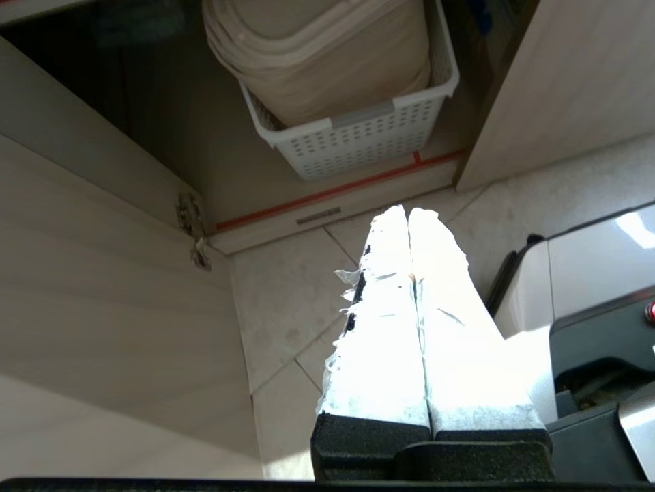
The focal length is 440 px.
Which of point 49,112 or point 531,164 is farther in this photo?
point 531,164

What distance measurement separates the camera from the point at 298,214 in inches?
27.22

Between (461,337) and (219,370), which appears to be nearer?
(461,337)

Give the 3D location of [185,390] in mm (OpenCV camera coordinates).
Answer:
(-154, 158, 500)

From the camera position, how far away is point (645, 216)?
0.495 metres

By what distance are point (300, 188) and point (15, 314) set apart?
1.582ft

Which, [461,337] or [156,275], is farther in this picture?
[156,275]

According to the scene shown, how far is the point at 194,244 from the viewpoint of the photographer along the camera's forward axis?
63.0cm

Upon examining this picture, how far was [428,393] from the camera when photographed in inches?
2.80

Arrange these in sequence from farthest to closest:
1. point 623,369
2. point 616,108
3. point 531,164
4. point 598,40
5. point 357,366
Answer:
point 531,164
point 616,108
point 623,369
point 598,40
point 357,366

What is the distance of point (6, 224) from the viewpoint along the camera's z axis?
1.020 ft

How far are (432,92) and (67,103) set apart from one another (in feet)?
1.256

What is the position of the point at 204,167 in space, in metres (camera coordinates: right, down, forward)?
(-0.205, -0.131, 0.772)

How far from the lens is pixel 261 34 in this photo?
442mm

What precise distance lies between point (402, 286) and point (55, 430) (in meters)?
0.310

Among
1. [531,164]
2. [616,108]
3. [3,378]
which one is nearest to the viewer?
[3,378]

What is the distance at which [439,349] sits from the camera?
77mm

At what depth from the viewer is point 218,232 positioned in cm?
70.0

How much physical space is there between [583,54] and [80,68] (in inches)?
30.47

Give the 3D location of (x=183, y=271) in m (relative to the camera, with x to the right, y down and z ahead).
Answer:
(-0.177, 0.032, 0.569)

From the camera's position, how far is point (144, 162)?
0.565 m

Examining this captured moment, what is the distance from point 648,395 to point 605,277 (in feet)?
0.794

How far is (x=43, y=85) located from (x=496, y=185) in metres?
0.660
